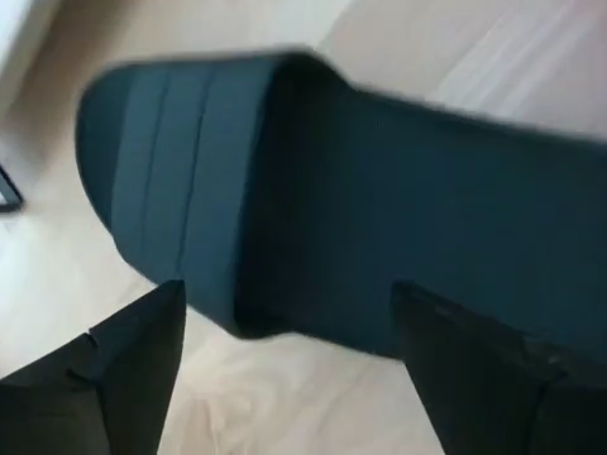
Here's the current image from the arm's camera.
the black slide at pixel 355,228 forward offset from fingertips along the approach axis: 4 cm
the black slide at pixel 355,228 left or right of hand: right
